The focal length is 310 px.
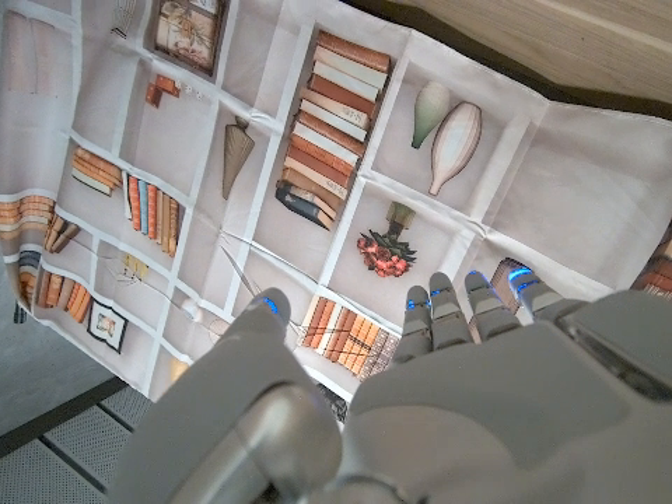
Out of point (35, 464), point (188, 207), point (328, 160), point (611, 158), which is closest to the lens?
point (611, 158)

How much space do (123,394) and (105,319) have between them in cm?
97.7

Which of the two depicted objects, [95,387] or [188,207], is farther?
[95,387]

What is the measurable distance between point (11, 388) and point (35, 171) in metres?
0.847

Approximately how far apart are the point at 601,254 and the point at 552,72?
229 mm

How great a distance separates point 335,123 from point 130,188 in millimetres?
469

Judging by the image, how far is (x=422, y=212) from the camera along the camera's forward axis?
1.564 ft

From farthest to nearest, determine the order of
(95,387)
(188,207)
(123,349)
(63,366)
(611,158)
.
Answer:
(95,387), (63,366), (123,349), (188,207), (611,158)

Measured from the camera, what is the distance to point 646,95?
33.1 centimetres

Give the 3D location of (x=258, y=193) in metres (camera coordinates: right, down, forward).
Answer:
(-0.135, -0.094, 0.581)

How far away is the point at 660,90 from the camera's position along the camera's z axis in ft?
1.014

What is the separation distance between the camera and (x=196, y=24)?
1.950ft

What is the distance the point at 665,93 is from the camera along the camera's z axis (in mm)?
308

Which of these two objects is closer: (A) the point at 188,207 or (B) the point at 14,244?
(A) the point at 188,207

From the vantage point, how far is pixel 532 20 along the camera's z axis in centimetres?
32.0

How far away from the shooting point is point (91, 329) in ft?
2.664

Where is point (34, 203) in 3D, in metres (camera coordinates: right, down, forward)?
(-0.691, -0.100, 0.812)

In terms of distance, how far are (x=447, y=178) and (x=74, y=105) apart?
79.9 cm

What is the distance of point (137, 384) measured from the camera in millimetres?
787

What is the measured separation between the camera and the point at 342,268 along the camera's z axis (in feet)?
1.755

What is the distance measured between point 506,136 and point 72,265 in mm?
939

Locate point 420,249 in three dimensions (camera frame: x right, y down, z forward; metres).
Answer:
(0.138, -0.003, 0.488)
